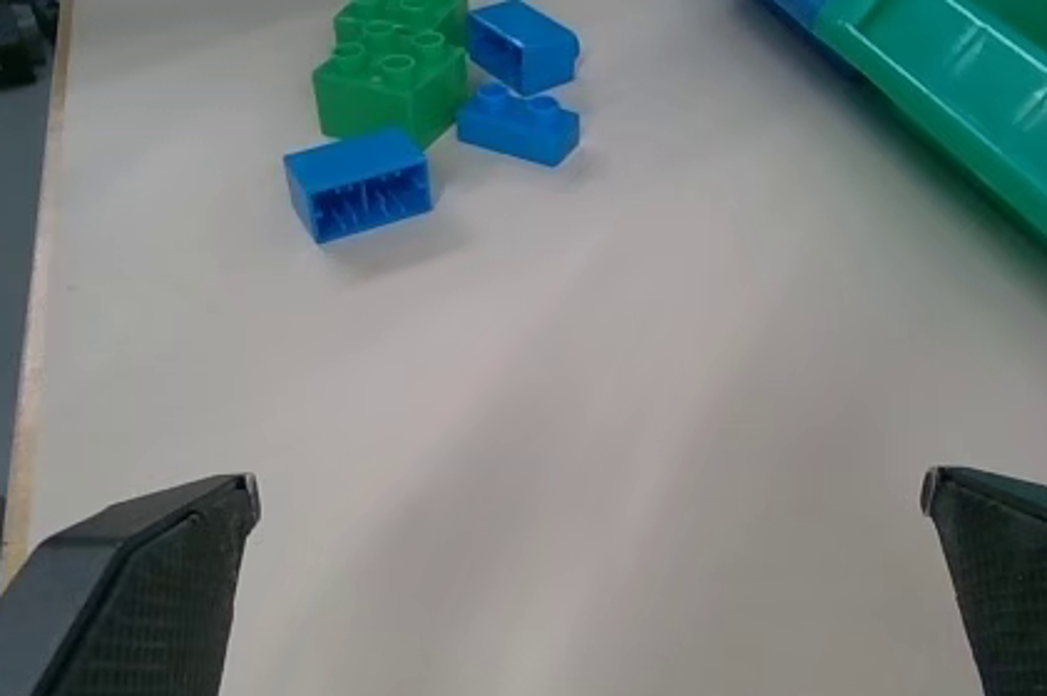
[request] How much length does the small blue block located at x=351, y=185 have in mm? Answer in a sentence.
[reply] It's 33 mm long.
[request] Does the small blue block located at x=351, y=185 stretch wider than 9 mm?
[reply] yes
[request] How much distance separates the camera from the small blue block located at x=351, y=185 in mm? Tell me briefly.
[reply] Roughly 230 mm from the viewpoint.
